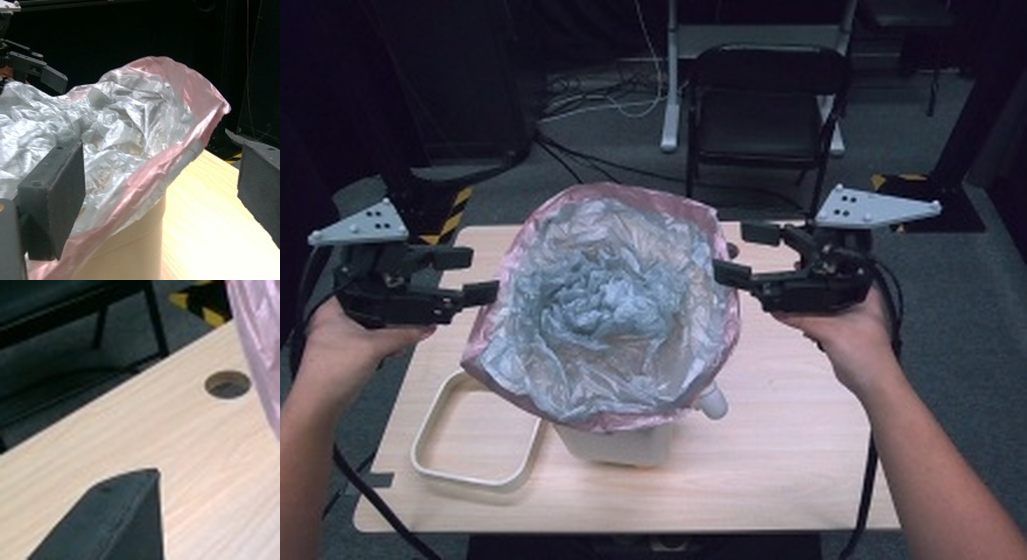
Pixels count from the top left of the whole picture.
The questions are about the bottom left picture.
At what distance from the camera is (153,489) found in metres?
0.098

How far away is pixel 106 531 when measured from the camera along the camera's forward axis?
83mm

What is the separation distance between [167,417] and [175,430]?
2.4cm

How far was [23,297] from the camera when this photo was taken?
1263 mm

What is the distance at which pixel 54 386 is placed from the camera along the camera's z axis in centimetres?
173.4

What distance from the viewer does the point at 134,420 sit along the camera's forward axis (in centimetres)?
63.2

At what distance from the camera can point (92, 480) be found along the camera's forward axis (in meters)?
0.574

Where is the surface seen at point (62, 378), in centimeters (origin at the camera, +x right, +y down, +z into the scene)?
(-19.9, -10.9, 175.8)

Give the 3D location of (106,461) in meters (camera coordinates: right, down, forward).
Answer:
(-0.029, 0.040, 0.591)

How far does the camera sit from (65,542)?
8.2cm

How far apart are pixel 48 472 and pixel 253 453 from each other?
0.628ft

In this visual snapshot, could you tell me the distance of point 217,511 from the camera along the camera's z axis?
521 mm

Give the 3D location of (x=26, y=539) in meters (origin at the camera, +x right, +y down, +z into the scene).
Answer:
(-0.092, 0.101, 0.533)

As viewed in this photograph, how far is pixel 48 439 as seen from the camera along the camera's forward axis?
0.626 meters

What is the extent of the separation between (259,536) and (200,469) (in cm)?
9.6
